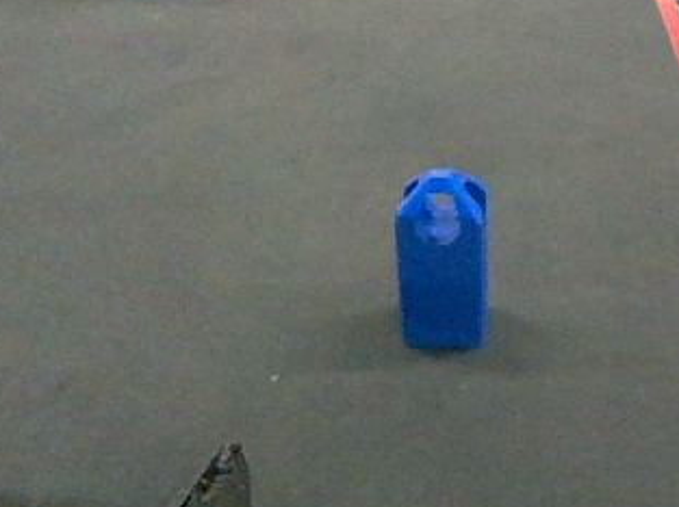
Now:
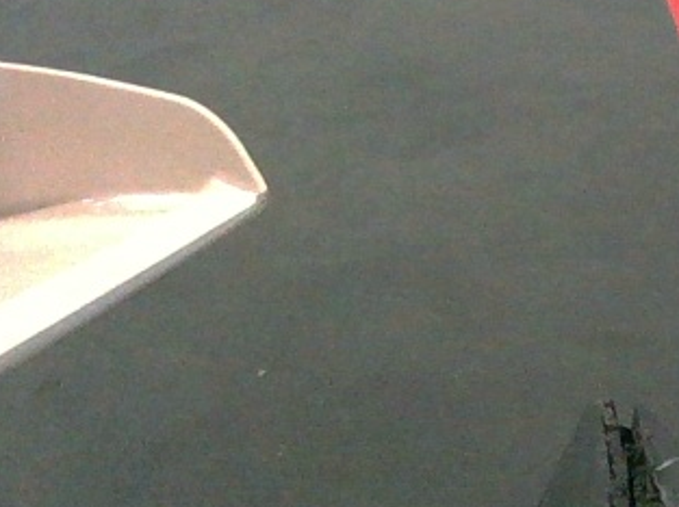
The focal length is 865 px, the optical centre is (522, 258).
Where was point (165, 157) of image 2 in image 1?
moved
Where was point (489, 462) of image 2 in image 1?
[493, 468]
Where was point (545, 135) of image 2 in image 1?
[555, 171]
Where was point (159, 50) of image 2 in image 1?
[184, 82]
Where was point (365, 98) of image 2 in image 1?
[382, 132]
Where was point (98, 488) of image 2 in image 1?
[111, 479]
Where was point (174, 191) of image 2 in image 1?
moved
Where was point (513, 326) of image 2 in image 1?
[519, 343]
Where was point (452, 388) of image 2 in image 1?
[459, 399]
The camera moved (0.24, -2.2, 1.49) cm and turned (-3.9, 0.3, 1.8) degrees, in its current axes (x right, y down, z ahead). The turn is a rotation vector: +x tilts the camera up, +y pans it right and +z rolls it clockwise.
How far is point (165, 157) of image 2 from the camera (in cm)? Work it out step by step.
Same point in image 1: it moved, so can't triangulate
Estimated depth ~ 28.6 cm
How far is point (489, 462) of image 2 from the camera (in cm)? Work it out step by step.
Same point in image 1: (493, 468)
Lens distortion: small
Without the rotation = (493, 468) rotated by (3.9, -0.3, -1.8) degrees = (495, 407)
Parallax in y = 407 - 462 = -55 px
Pixels from centre = 407 - 258 = 149 px
Depth = (focal length * move down - pixels from centre * move ahead) / parallax = (865 * (-2.2) - 149 * 1.49) / (-55) = (-1903 - 222.01) / (-55) = -2125.01 / (-55) = 38.6 cm
